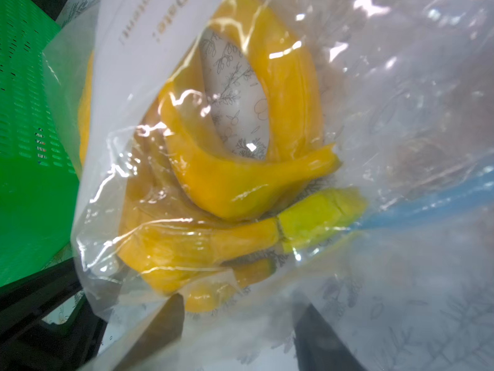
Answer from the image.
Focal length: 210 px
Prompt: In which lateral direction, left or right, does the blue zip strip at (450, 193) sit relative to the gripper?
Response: Right

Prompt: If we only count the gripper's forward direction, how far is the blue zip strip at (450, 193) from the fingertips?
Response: 2.4 centimetres

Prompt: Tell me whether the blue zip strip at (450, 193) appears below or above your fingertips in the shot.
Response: Above

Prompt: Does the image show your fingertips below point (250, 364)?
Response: No

